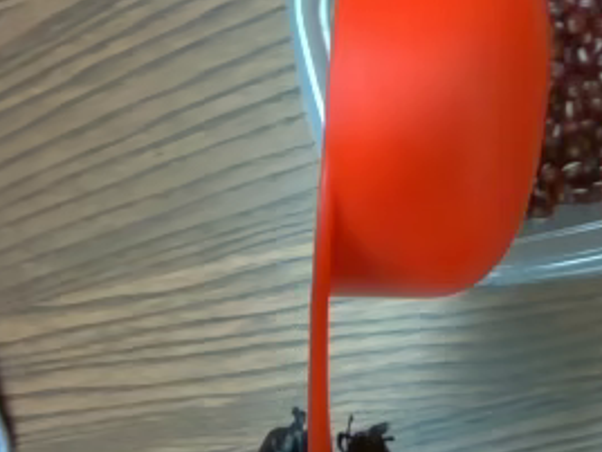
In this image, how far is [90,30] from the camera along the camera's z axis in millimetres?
288

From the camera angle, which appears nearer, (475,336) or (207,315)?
(475,336)

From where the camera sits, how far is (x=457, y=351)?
0.261m

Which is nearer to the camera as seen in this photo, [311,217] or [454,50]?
[454,50]

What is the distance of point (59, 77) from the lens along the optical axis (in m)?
0.294

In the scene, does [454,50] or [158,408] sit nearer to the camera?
[454,50]

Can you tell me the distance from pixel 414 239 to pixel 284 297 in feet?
0.599

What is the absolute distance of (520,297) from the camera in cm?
25.3

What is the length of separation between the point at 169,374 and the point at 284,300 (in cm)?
5.7

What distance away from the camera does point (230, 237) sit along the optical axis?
28.1 centimetres

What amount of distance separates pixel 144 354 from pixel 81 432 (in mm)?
46

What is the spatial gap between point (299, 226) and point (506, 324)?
0.083 metres

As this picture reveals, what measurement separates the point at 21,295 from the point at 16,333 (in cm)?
1.6

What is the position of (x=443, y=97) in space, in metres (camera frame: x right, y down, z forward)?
(0.018, -0.016, 0.092)

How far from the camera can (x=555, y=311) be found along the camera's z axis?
0.821ft

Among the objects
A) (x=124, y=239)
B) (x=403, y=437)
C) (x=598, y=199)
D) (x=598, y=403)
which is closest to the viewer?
(x=598, y=199)

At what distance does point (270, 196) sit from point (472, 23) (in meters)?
0.185

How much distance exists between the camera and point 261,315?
28.0 centimetres

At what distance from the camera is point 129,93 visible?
0.938 ft

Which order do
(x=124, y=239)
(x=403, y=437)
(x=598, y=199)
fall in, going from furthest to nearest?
1. (x=124, y=239)
2. (x=403, y=437)
3. (x=598, y=199)

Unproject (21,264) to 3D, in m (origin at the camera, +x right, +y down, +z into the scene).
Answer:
(-0.115, 0.015, 0.307)

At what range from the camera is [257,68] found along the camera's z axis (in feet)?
0.888

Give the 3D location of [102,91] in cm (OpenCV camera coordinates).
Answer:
(-7.8, -5.3, 28.9)
